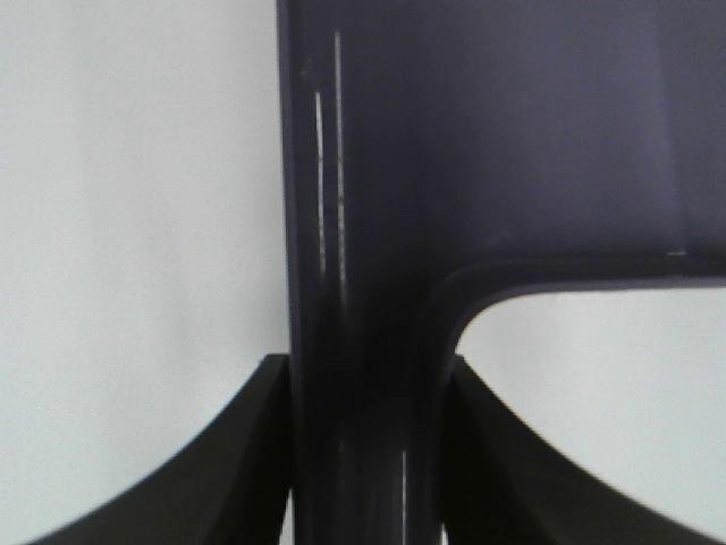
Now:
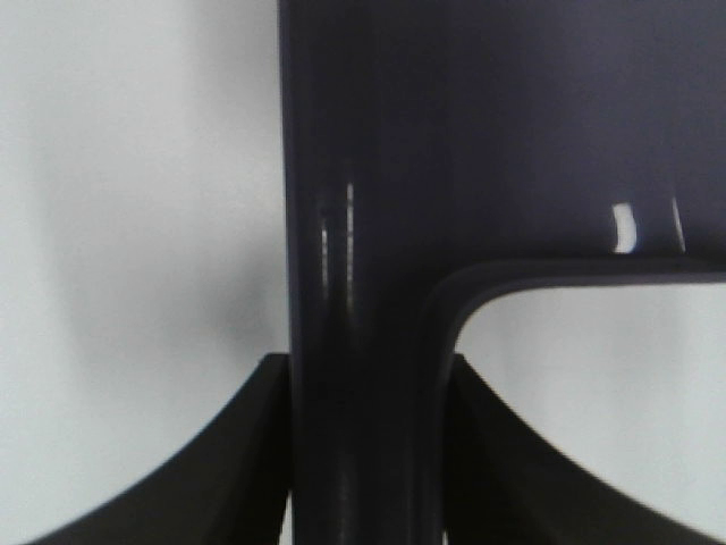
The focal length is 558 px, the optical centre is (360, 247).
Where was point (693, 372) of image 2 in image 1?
[541, 349]
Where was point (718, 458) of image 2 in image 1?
[564, 408]
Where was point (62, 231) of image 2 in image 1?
[151, 254]
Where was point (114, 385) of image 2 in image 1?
[174, 353]
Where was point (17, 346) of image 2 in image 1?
[115, 327]
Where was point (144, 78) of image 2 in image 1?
[207, 166]
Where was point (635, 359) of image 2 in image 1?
[503, 339]
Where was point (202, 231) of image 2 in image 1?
[235, 255]
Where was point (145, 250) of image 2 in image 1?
[200, 266]
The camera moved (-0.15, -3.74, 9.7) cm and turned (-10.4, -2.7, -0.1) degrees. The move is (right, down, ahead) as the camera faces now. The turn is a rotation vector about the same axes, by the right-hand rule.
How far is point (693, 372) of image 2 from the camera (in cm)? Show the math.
Same point in image 1: (541, 349)
Lens distortion: small
Without the rotation = (541, 349) rotated by (10.4, 2.7, 0.1) degrees = (567, 248)
Disparity in x = 567 - 693 = -126 px
Pixels from centre = 567 - 360 = 207 px
Depth = (focal length * move right - pixels from centre * move ahead) / disparity = (558 * (-0.15) - 207 * 9.7) / (-126) = (-83.7 - 2007.9) / (-126) = -2091.6 / (-126) = 16.6 cm
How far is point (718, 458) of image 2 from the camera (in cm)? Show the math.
Same point in image 1: (564, 408)
Lens distortion: small
Without the rotation = (564, 408) rotated by (10.4, 2.7, 0.1) degrees = (586, 305)
Disparity in y = 305 - 458 = -153 px
Pixels from centre = 305 - 247 = 58 px
Depth = (focal length * move down - pixels from centre * move ahead) / disparity = (558 * (-3.74) - 58 * 9.7) / (-153) = (-2086.92 - 562.6) / (-153) = -2649.52 / (-153) = 17.3 cm
